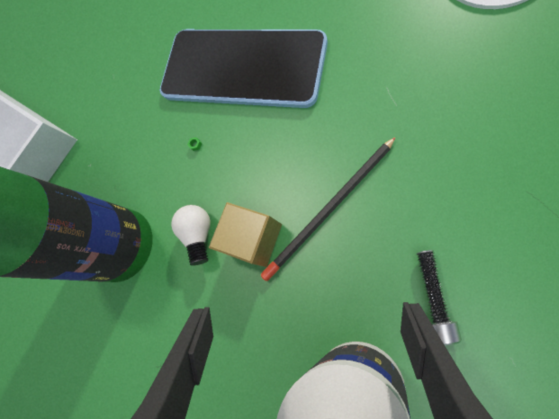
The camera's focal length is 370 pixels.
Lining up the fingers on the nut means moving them 0.09 meters to the left and 0.03 meters up.
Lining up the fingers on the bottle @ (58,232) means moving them 0.14 meters to the left and 0.00 meters up.
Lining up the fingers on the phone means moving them 0.05 meters to the left and 0.09 meters up.
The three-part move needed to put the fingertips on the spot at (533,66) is 0.17 meters to the right, 0.09 meters up and 0.16 meters forward.
